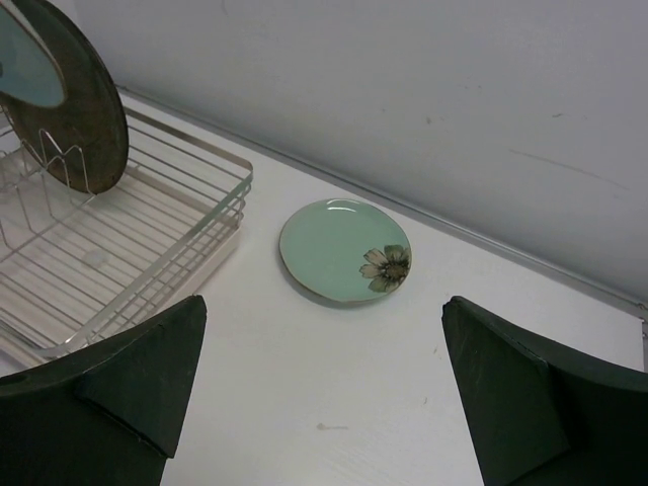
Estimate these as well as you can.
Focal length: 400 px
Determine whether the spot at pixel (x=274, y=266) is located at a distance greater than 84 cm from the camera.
no
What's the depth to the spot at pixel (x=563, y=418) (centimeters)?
7.4 cm
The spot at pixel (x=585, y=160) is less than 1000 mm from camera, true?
yes
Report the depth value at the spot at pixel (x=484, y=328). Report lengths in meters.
0.111 m
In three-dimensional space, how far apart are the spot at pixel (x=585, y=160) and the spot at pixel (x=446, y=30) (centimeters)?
27.5 cm
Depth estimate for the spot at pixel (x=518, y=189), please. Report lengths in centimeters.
64.5 cm
